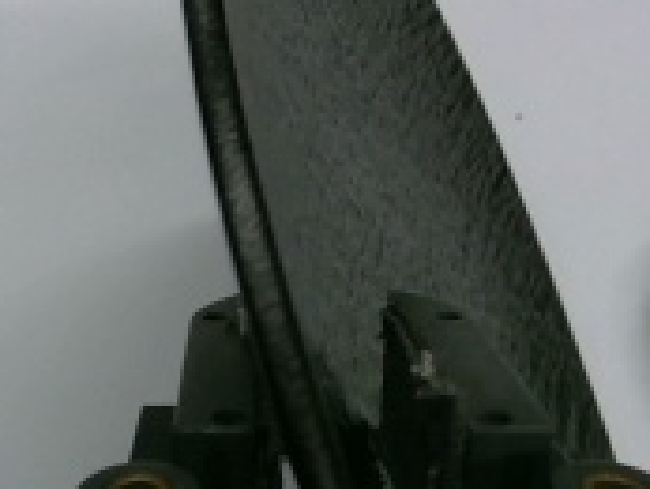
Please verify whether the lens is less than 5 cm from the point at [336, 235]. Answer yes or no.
No
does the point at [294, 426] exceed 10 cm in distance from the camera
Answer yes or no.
No
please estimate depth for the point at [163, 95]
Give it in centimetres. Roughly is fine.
28 cm
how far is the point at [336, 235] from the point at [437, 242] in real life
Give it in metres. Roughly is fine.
0.07 m
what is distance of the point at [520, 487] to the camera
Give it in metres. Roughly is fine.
0.08 m
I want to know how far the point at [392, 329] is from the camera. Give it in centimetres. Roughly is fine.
10 cm
